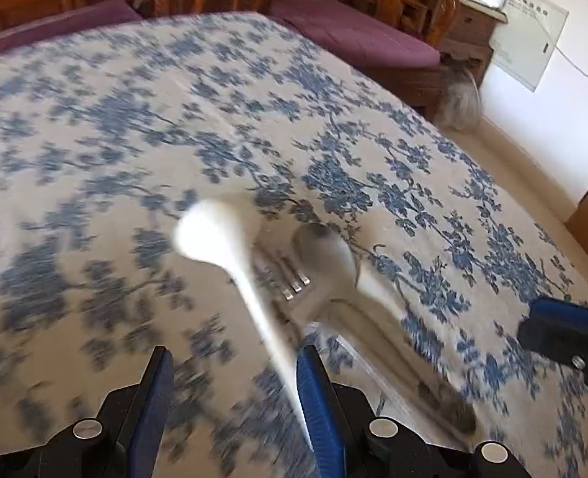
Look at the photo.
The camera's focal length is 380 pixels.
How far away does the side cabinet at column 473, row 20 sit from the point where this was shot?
About 122.8 centimetres
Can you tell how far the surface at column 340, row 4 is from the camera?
About 120.4 centimetres
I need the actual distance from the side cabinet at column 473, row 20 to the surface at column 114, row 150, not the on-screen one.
About 153.0 centimetres
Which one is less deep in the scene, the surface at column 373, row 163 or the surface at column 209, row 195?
The surface at column 209, row 195
